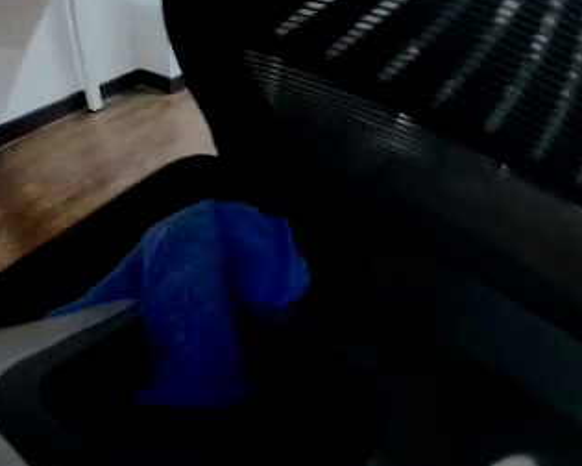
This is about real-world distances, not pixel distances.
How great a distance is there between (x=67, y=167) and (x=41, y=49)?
54.6 centimetres

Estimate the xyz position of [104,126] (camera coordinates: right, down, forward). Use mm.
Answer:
(-783, -437, 947)

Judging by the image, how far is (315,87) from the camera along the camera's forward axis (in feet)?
0.526

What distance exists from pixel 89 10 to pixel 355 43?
131.4cm

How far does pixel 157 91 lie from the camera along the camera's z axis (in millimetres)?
1215

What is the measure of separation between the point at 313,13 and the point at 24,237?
2.926ft

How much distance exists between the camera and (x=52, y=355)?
0.164 feet

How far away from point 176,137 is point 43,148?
56.7 cm

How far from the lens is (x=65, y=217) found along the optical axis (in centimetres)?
65.3

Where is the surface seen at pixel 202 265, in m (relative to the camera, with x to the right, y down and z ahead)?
(-0.031, 0.012, 0.098)

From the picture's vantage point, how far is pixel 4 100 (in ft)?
2.055

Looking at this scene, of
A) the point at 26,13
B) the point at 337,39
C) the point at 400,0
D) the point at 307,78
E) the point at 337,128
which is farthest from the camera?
the point at 26,13

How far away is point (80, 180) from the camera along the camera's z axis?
75.0cm

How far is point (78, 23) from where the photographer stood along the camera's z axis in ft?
2.288

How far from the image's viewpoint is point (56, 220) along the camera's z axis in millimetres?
635

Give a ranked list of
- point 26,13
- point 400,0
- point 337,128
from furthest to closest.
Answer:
point 26,13, point 337,128, point 400,0

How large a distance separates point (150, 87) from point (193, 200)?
140.3 centimetres

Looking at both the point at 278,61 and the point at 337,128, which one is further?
the point at 337,128

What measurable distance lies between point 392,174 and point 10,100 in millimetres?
1326

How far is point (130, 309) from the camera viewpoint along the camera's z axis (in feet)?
0.279

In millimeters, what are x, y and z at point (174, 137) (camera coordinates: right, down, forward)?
(-461, -381, 1016)

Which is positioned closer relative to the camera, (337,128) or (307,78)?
(307,78)
